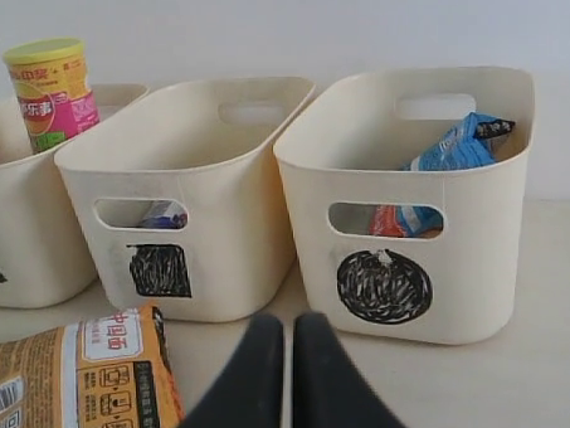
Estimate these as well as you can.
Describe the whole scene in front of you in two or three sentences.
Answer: Three cream-coloured plastic bins with handle cut-outs stand in a row on a pale surface, holding a few packaged items. A canister pokes out of the left bin, and a blue packet shows above the rim of the right one. An orange-brown package lies in front of the bins at the lower left, and the dark tips of a gripper are at the bottom of the view.
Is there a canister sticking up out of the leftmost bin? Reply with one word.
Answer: Yes
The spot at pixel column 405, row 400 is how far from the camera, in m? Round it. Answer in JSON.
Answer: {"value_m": 0.41}
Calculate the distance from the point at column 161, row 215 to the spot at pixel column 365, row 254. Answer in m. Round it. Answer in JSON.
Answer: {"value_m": 0.24}
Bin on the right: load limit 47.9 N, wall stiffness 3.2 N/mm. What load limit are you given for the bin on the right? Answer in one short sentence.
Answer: The load limit given for the bin on the right is 47.9 N.
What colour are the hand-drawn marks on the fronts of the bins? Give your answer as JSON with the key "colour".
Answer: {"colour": "black"}
